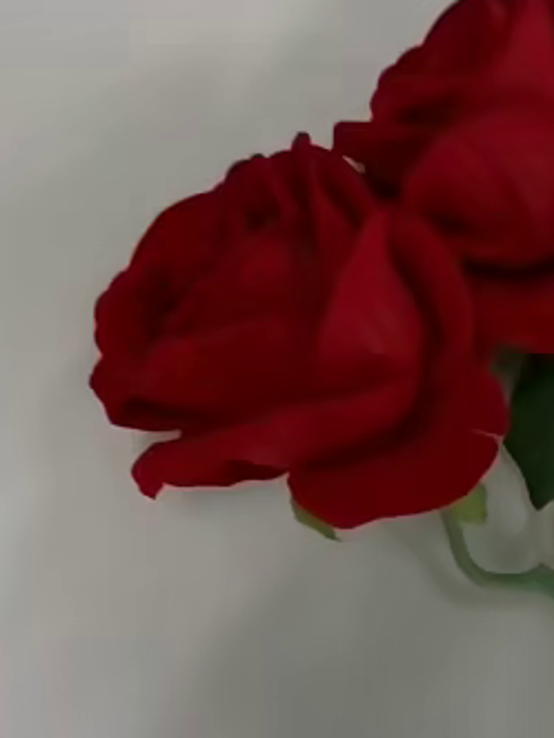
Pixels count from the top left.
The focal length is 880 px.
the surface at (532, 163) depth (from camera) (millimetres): 169
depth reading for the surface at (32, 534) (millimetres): 210
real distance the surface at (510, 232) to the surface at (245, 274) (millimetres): 54
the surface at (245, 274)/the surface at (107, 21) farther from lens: surface at (107, 21)
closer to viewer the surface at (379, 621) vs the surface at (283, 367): surface at (283, 367)
